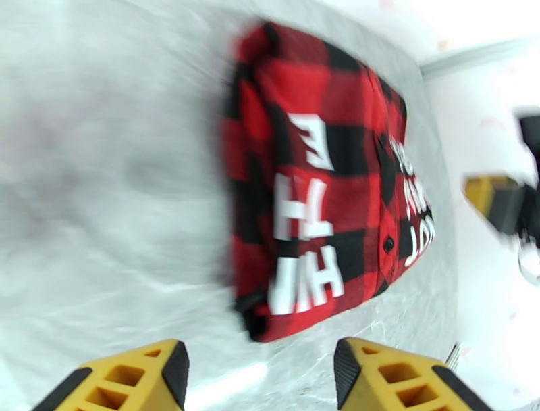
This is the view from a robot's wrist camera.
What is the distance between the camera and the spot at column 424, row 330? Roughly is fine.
I'd say 39 centimeters.
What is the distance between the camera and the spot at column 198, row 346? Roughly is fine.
I'd say 17 centimeters.
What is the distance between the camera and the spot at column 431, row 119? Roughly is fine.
I'd say 48 centimeters.
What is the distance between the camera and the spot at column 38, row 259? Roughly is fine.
I'd say 12 centimeters.
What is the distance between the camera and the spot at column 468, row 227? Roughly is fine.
I'd say 53 centimeters.
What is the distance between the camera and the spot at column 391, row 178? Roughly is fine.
I'd say 22 centimeters.
